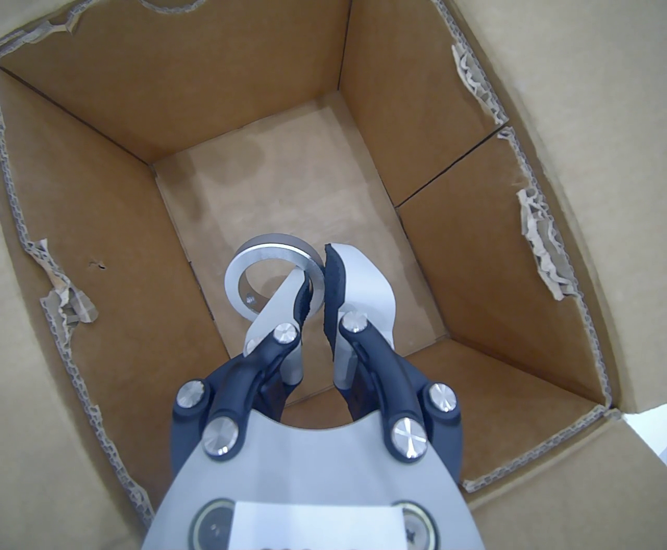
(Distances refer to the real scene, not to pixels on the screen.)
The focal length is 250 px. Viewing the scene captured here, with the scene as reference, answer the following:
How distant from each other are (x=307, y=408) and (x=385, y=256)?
0.543 ft

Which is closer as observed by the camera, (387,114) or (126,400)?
(126,400)

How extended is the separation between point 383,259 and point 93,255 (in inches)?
8.85

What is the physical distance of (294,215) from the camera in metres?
0.252

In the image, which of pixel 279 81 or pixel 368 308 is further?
pixel 279 81

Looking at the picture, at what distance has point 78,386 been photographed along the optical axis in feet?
0.329

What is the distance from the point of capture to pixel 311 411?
22.3 centimetres

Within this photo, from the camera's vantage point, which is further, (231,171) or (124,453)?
(231,171)

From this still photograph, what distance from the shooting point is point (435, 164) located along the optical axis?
0.528ft

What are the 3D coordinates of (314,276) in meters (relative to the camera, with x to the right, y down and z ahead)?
(-0.004, 0.006, 0.122)

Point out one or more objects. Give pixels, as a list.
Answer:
- flat metal ring (272,246)

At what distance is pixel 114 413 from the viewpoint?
0.109 metres

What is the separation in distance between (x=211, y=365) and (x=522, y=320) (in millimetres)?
235

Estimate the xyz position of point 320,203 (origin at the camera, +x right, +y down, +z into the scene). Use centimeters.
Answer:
(-0.3, -6.1, 25.3)

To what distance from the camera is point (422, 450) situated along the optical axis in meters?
0.052

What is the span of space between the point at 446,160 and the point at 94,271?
0.214 metres

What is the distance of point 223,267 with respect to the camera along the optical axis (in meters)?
0.250

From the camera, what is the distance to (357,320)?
8.3 centimetres
